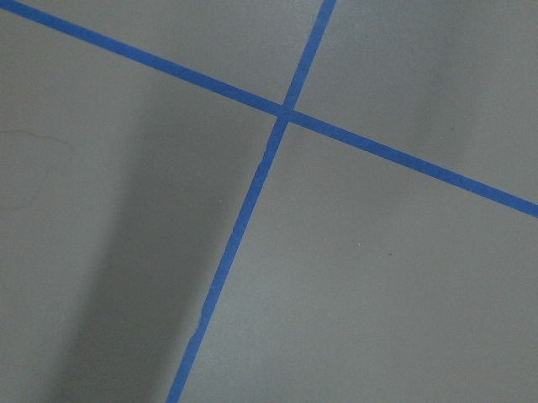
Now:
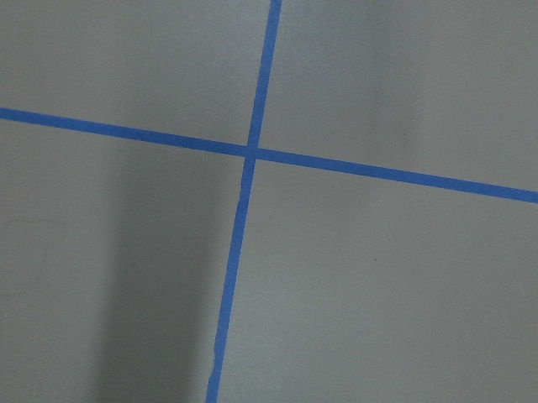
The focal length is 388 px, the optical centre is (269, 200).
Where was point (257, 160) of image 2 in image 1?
[290, 123]
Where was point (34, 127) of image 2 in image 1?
[61, 35]
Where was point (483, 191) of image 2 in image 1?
[521, 208]
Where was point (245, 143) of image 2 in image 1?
[280, 102]
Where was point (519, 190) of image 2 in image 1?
out of view
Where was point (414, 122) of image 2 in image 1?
[466, 118]
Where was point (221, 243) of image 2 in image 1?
[233, 201]
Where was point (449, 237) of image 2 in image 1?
[473, 248]
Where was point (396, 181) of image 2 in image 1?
[431, 177]
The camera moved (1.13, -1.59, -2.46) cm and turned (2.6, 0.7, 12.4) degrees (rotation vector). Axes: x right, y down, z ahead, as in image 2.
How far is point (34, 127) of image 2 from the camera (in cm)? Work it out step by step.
Match in image 1: (61, 35)
Lens distortion: small
With the camera's turn undone = (61, 35) rotated by (-2.6, -0.7, -12.4) degrees = (30, 102)
Disparity in y = 102 - 127 = -25 px
Pixels from centre = 102 - 200 = -98 px
Depth = (focal length * move down - pixels from centre * move ahead) / disparity = (388 * (-1.59) - (-98) * (-2.46)) / (-25) = (-616.92 - 241.08) / (-25) = -858 / (-25) = 34.3 cm
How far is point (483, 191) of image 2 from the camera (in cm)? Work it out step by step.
Match in image 1: (521, 208)
Lens distortion: small
With the camera's turn undone = (521, 208) rotated by (-2.6, -0.7, -12.4) degrees = (512, 172)
Disparity in x = 512 - 483 = 29 px
Pixels from centre = 512 - 269 = 243 px
Depth = (focal length * move right - pixels from centre * move ahead) / disparity = (388 * 1.13 - 243 * (-2.46)) / 29 = (438.44 - (-597.78)) / 29 = 1036.22 / 29 = 35.7 cm
